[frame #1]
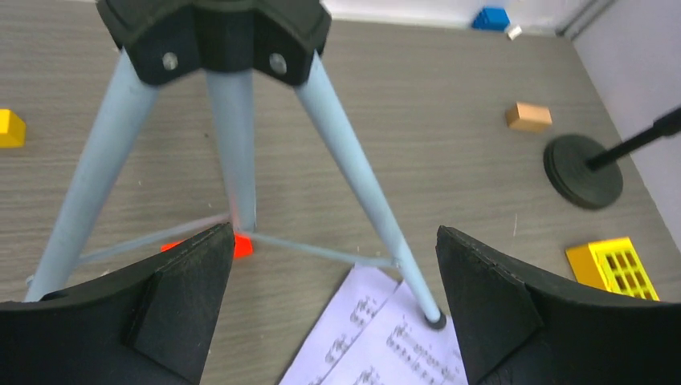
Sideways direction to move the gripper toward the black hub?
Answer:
right
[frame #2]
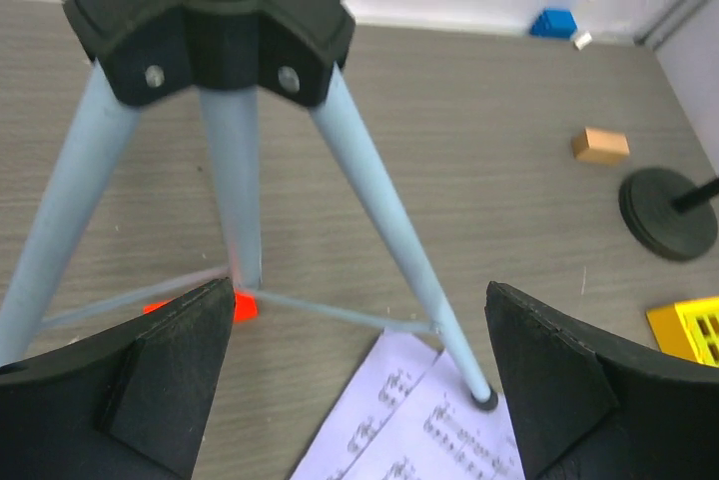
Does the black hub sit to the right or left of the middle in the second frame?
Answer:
right
